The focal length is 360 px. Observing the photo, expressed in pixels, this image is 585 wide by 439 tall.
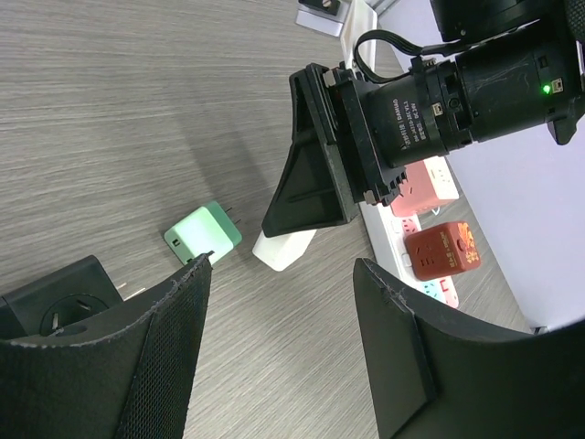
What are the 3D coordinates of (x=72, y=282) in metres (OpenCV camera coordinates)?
(-0.110, 0.030, 0.176)

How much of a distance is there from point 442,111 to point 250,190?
0.632 ft

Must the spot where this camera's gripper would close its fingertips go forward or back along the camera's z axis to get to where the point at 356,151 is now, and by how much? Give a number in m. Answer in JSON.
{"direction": "forward", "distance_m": 0.083}

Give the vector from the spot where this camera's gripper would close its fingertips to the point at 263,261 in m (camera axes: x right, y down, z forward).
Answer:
(-0.021, 0.015, 0.151)

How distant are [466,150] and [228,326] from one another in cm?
60.7

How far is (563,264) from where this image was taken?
64.6cm

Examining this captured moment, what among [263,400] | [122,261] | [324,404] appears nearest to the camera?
[122,261]

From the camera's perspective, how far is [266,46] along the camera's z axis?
1.459 feet

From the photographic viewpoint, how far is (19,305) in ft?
0.528

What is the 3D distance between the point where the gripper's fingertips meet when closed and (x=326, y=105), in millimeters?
118

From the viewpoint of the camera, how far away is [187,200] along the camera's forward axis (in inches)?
11.86

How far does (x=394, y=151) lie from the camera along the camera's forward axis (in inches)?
9.06

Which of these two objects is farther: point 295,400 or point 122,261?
point 295,400

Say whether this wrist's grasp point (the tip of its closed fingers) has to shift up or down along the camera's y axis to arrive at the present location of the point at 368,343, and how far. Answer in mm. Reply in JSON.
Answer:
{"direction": "down", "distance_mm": 25}

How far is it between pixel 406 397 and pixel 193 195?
0.254 meters

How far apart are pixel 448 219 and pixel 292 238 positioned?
396mm

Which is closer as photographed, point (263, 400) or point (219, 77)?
point (263, 400)

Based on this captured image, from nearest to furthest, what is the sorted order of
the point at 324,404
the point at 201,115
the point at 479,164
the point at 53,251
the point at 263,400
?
the point at 53,251
the point at 263,400
the point at 324,404
the point at 201,115
the point at 479,164

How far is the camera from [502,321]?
592 millimetres

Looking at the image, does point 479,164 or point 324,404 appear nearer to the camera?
point 324,404

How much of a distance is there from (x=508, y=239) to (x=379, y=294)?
702 mm

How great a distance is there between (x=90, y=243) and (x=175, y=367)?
0.588 ft

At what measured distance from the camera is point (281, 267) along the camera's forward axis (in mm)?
301

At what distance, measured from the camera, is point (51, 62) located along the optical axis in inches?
10.55

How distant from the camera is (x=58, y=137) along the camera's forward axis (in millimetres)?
253

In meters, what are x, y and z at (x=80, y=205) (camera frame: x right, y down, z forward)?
(-0.148, -0.011, 0.247)

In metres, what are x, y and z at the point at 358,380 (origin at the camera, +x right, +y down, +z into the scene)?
(0.064, 0.156, 0.352)
